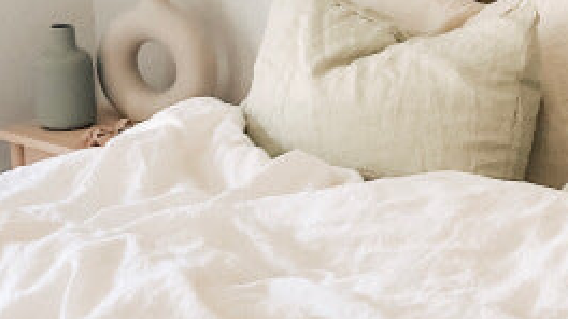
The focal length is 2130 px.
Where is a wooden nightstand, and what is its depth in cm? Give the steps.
Location: (46, 141)
Edges: (5, 143), (117, 121)
Apparent size = sqrt((117 - 5)^2 + (143 - 121)^2) = 114 px
Real size: about 24.4 cm
Distance from the camera = focal length * real size / apparent size = 2130 * 24.4 / 114 = 455.9 cm
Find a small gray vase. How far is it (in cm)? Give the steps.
Location: (65, 82)
Edges: (61, 24), (67, 128)
Apparent size = sqrt((67 - 61)^2 + (128 - 24)^2) = 104 px
Real size: about 22.4 cm
Distance from the camera = focal length * real size / apparent size = 2130 * 22.4 / 104 = 458.8 cm
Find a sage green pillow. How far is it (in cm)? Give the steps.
Location: (394, 89)
Edges: (254, 72), (538, 106)
Apparent size = sqrt((538 - 254)^2 + (106 - 72)^2) = 286 px
Real size: about 49.2 cm
Distance from the camera = focal length * real size / apparent size = 2130 * 49.2 / 286 = 366.4 cm
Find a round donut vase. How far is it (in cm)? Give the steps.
Location: (168, 42)
Edges: (108, 98), (196, 22)
Apparent size = sqrt((196 - 108)^2 + (98 - 22)^2) = 116 px
Real size: about 24.8 cm
Distance from the camera = focal length * real size / apparent size = 2130 * 24.8 / 116 = 455.4 cm
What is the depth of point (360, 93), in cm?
368.6
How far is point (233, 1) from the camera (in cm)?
466.1
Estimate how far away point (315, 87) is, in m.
3.742
